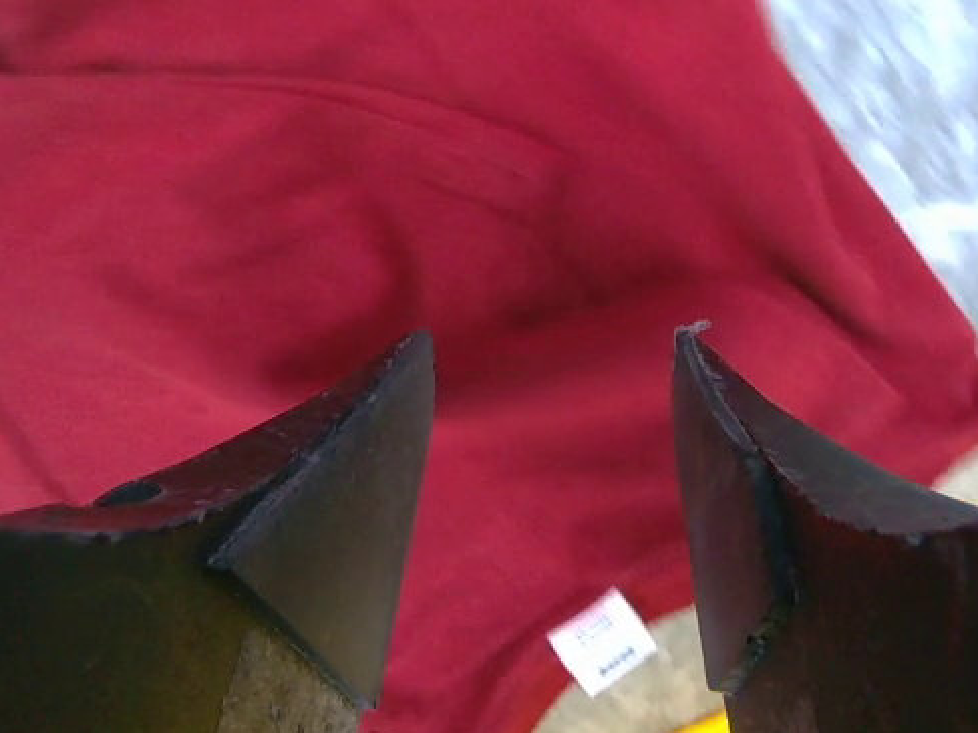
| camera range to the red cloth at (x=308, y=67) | 15.1 centimetres. |
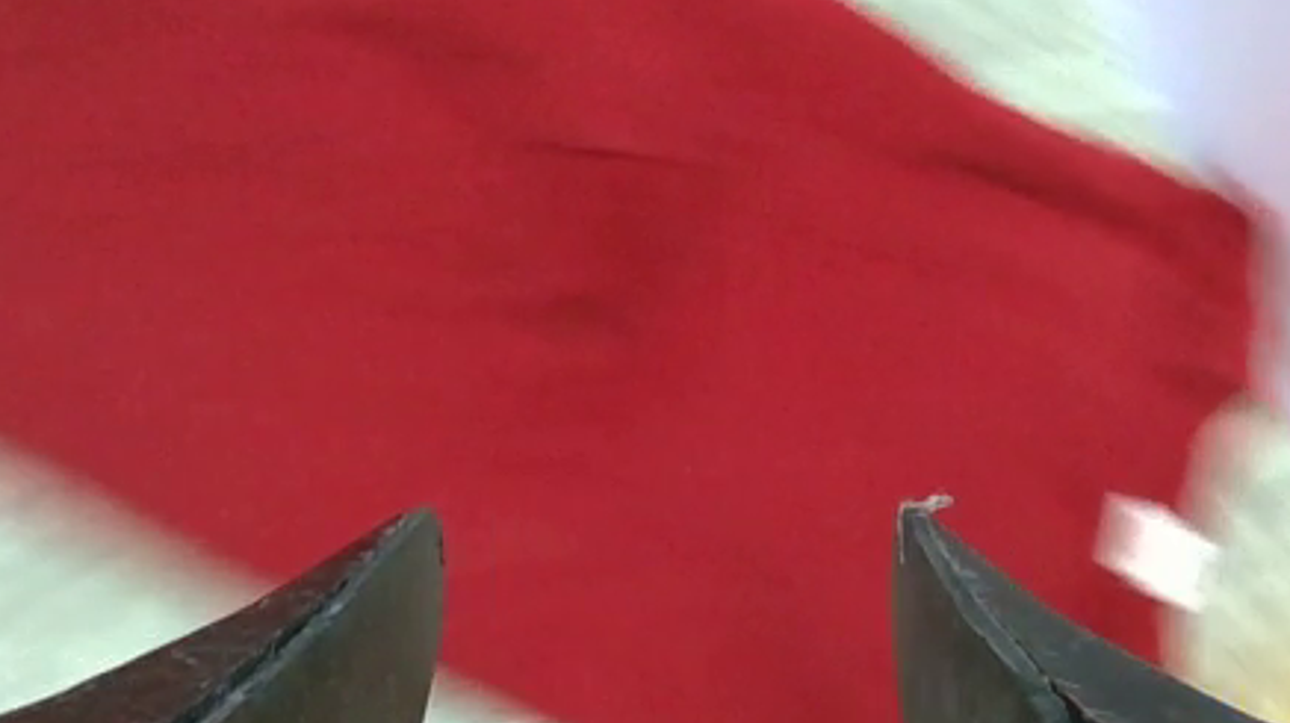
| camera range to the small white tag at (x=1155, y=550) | 41.7 centimetres. |
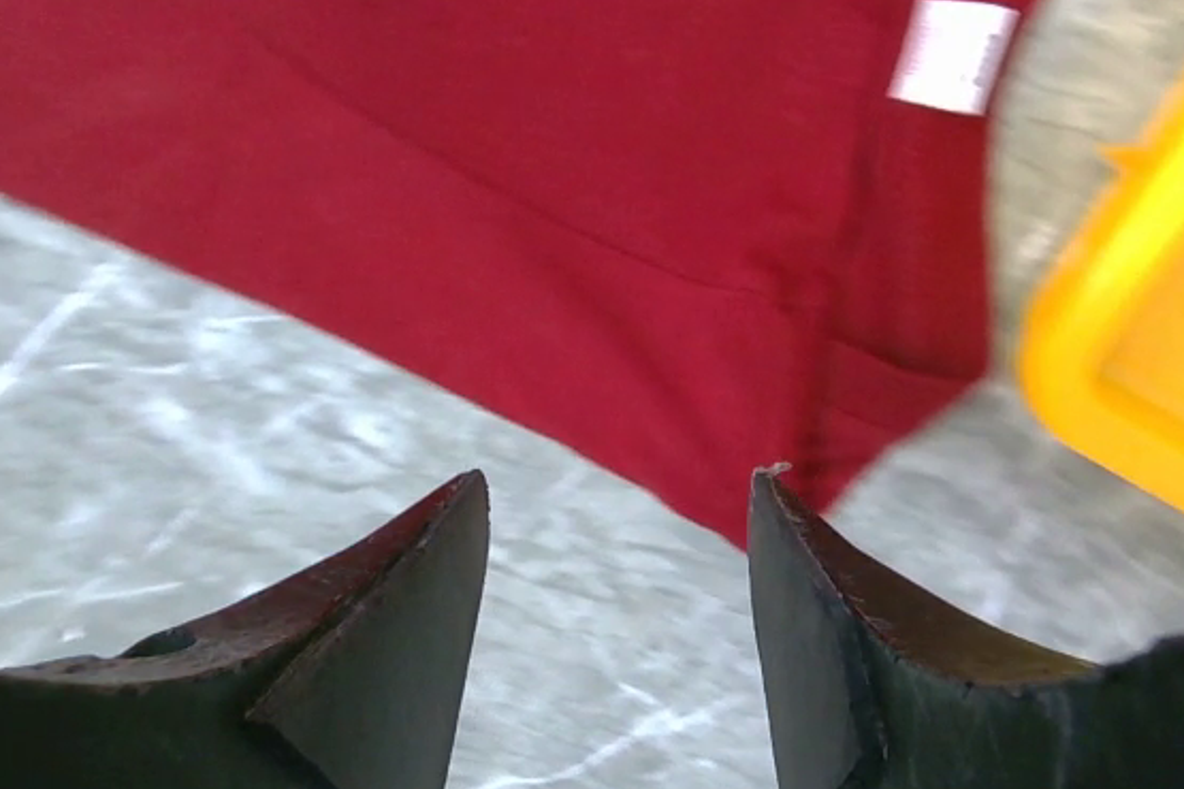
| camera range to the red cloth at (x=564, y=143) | 23.7 centimetres. |
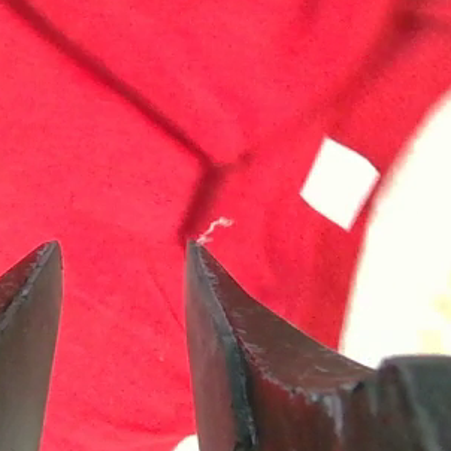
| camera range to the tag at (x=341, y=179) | 23.9 centimetres. |
